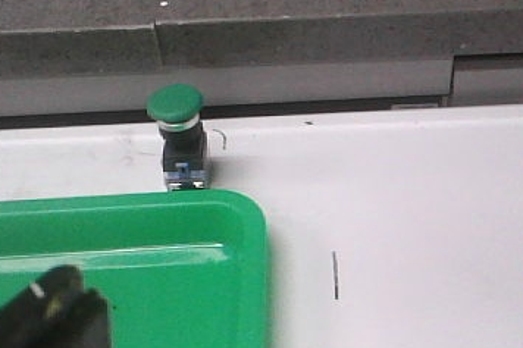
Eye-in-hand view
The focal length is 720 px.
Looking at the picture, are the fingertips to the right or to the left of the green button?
right
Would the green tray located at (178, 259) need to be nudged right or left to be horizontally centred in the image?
right
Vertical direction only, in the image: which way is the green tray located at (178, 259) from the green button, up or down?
down
